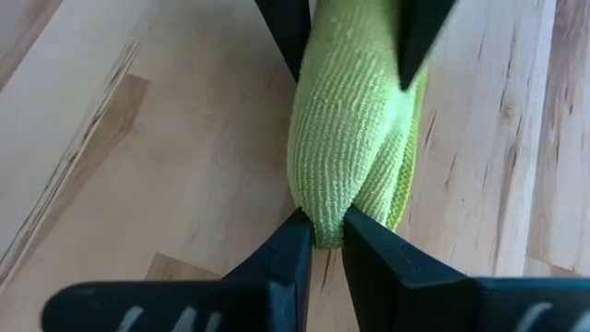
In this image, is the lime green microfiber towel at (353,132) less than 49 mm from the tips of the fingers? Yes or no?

Yes

